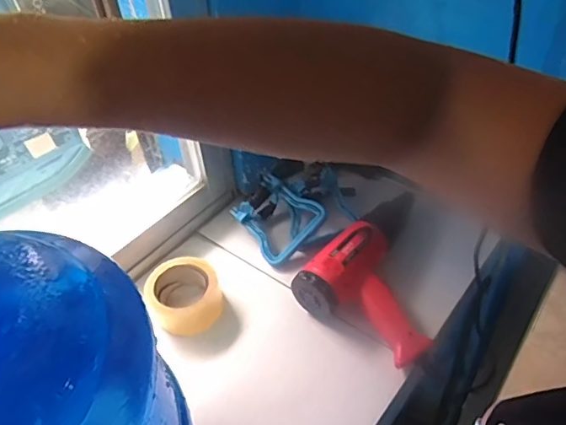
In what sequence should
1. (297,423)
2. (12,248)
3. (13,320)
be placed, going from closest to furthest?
1. (13,320)
2. (12,248)
3. (297,423)

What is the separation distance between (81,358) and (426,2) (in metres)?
0.67

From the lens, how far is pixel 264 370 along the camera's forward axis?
0.66m

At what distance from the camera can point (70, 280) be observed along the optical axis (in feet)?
0.97

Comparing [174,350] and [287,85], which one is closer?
[287,85]

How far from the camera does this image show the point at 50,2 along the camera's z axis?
1888 millimetres

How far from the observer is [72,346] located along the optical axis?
0.868 feet

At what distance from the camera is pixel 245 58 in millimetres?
256

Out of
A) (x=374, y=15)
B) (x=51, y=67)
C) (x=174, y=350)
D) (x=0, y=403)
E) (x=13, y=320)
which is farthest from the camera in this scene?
(x=374, y=15)

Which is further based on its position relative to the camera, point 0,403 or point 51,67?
point 0,403

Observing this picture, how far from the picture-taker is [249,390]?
641 millimetres

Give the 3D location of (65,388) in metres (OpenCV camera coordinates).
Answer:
(-0.114, 0.092, 0.256)

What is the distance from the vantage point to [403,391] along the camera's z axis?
658 mm

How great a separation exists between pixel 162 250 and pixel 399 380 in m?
0.43

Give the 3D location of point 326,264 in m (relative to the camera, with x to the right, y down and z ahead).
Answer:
(0.059, 0.071, 0.679)

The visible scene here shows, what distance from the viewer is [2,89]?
0.20 metres

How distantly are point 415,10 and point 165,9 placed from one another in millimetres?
365

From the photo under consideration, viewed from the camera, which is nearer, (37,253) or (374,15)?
(37,253)

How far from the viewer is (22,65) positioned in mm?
196

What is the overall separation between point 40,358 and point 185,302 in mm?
516

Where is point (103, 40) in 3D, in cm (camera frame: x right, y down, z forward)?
(-7.6, -7.3, 20.8)

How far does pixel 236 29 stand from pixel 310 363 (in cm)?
51.7

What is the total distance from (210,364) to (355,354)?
19.6 centimetres
